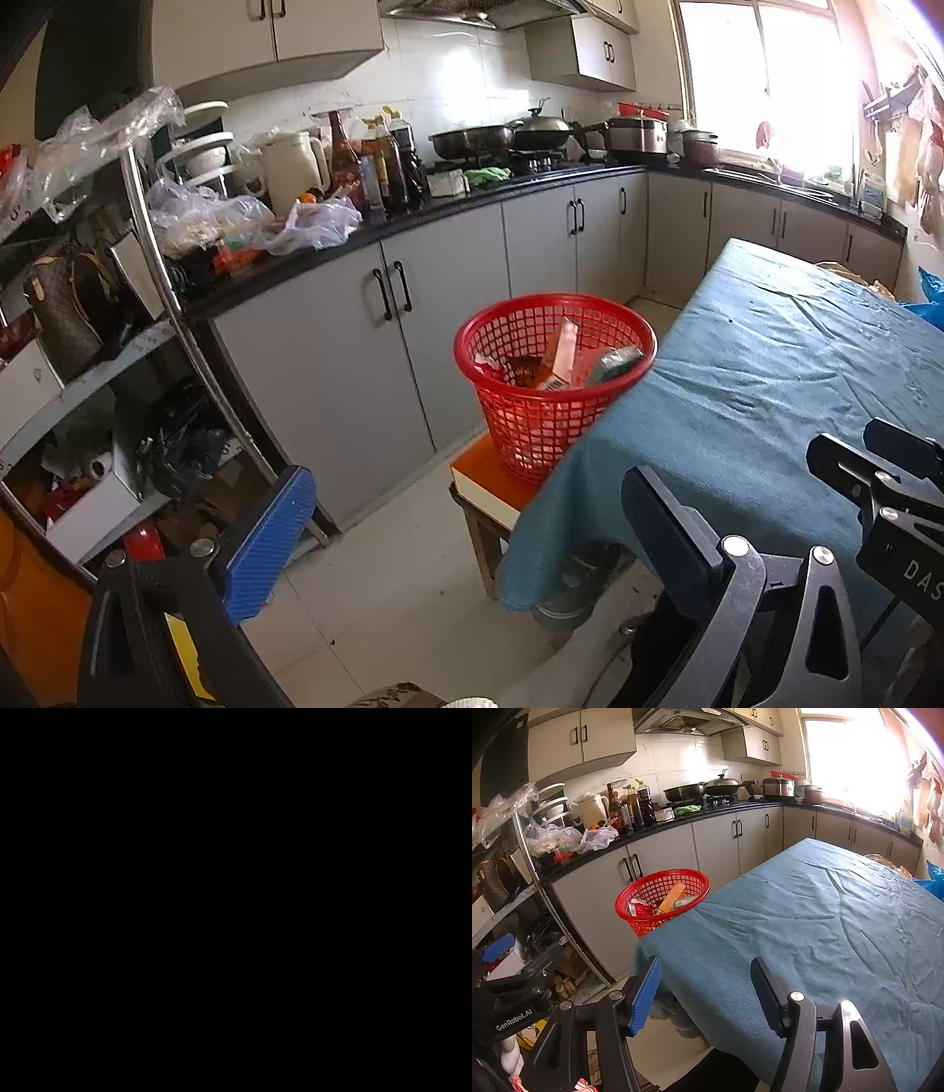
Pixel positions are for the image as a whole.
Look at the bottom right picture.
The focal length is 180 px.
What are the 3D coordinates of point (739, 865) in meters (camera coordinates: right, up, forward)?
(0.243, 0.272, 1.394)

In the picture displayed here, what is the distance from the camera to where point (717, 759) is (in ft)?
4.795

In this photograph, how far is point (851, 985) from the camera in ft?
0.506

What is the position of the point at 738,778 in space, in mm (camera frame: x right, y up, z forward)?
(345, 1388, 1734)

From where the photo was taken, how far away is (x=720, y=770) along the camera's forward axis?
5.066ft

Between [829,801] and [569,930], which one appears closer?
[569,930]

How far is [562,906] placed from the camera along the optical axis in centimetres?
62.9

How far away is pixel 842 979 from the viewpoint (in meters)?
0.165

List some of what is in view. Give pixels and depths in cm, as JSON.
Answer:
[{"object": "teal tablecloth", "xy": [812, 921], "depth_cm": 25.7}, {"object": "red wrapper", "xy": [639, 909], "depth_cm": 42.7}, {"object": "orange box", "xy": [673, 892], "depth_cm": 41.3}]

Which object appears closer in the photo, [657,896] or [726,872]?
[657,896]

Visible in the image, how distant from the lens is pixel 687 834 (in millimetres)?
974

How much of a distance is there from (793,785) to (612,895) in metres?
1.868

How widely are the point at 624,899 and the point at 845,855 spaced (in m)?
0.686

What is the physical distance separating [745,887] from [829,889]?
18.5cm

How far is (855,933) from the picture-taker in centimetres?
22.0

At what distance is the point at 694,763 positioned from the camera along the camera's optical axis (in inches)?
52.52

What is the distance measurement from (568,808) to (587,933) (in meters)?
0.773
